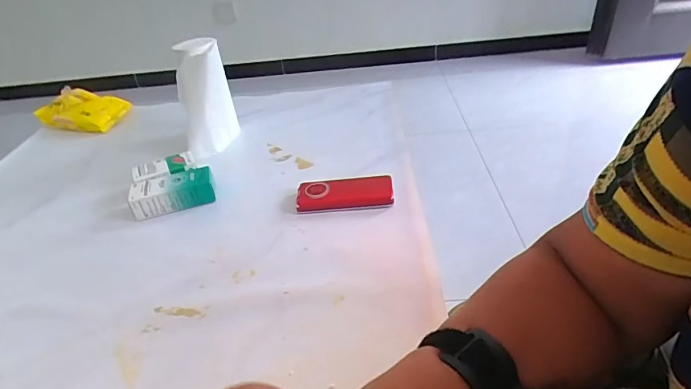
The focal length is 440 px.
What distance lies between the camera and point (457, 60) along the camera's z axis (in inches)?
48.99

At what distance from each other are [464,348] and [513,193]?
914mm

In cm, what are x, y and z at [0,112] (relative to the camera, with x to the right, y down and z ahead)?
(-105.1, -25.1, 133.2)

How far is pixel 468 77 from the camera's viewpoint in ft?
4.06

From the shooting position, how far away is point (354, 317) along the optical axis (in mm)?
413

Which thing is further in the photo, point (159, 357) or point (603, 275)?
point (159, 357)

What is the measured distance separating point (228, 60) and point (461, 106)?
27.17 inches

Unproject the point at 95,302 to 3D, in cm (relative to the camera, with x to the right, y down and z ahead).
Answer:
(-26.1, 11.2, 45.6)

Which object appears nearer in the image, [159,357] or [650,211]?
[650,211]

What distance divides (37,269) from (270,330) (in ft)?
0.97

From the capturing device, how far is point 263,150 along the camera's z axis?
64.3 cm

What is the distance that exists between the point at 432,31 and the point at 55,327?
3.329ft

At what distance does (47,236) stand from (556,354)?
56.9cm

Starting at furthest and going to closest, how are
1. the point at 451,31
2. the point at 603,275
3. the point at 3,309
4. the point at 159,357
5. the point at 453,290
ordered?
the point at 451,31
the point at 453,290
the point at 3,309
the point at 159,357
the point at 603,275

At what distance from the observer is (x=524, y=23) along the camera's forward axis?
4.537ft

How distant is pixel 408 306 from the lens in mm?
412

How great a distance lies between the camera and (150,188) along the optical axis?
0.55m

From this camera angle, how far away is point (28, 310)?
451 mm

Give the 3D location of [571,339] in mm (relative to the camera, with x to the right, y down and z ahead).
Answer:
(153, 98, 295)

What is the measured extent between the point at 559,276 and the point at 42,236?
575mm

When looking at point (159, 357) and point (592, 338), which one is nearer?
point (592, 338)

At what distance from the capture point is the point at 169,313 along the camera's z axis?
0.43 metres

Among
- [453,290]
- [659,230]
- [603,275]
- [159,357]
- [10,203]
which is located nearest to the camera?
[659,230]
